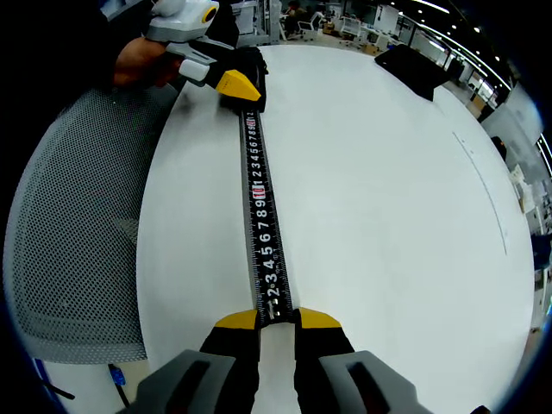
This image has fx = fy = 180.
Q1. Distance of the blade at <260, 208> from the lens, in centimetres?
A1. The z-distance from the camera to the blade at <260, 208> is 14 centimetres.

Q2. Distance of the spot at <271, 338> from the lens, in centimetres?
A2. The z-distance from the camera to the spot at <271, 338> is 12 centimetres.

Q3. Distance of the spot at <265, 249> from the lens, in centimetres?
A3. The z-distance from the camera to the spot at <265, 249> is 13 centimetres.

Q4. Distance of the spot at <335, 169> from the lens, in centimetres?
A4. The z-distance from the camera to the spot at <335, 169> is 17 centimetres.

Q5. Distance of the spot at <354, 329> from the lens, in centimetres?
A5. The z-distance from the camera to the spot at <354, 329> is 12 centimetres.

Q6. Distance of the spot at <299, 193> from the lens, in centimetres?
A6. The z-distance from the camera to the spot at <299, 193> is 16 centimetres.

